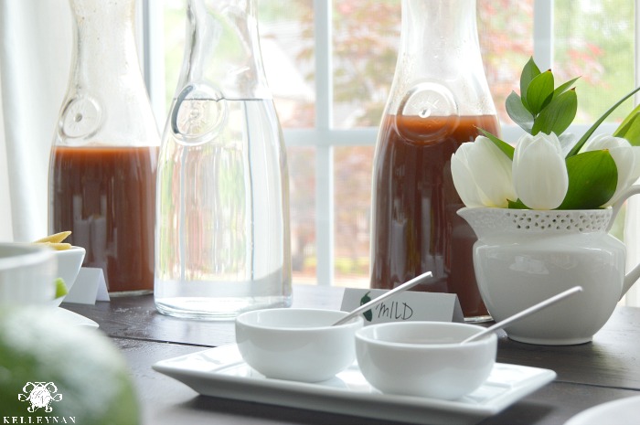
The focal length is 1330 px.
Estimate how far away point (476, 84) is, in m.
1.12
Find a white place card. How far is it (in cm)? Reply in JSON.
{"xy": [404, 306], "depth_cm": 103.0}
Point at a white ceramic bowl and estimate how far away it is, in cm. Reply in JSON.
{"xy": [425, 358], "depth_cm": 78.6}
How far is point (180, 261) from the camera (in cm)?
116.2
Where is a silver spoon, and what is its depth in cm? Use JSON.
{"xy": [525, 313], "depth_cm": 80.4}
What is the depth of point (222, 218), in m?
1.15
